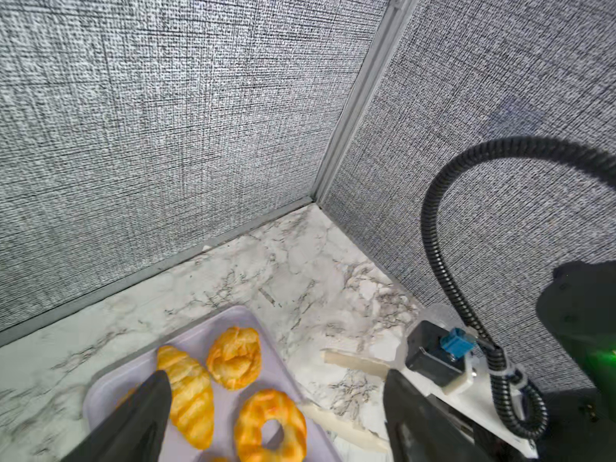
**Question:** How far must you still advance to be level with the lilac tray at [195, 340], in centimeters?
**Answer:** Along the gripper's pointing direction, the lilac tray at [195, 340] lies ahead of the fingertips by 25.2 centimeters.

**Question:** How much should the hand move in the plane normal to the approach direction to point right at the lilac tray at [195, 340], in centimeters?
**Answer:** In the gripper frame, pointing the fingers straight at the lilac tray at [195, 340] calls for a shift of 12.8 centimeters to the left and 25.0 centimeters down.

